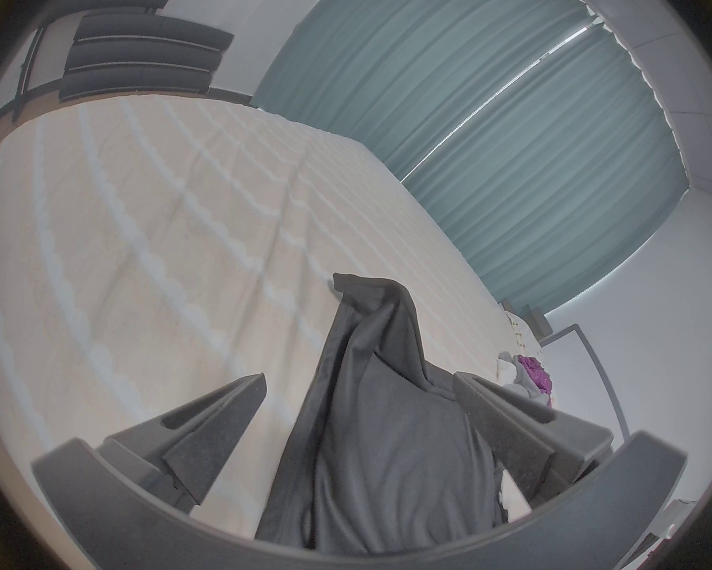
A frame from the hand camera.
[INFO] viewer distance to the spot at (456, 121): 1.013 m.
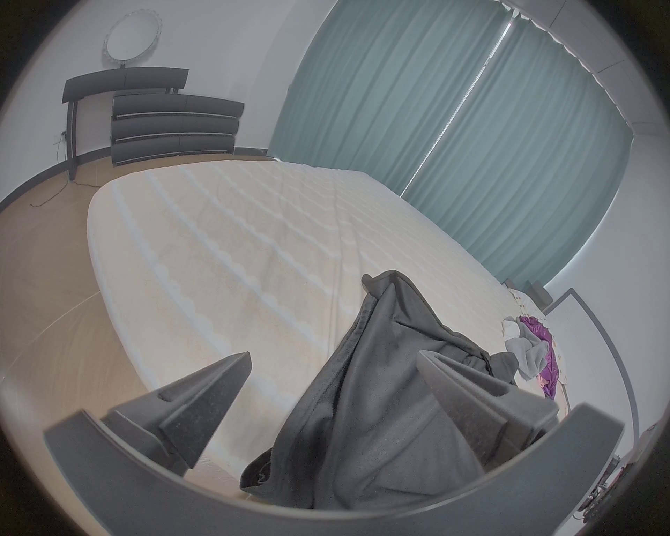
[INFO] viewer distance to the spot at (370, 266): 0.360 m.
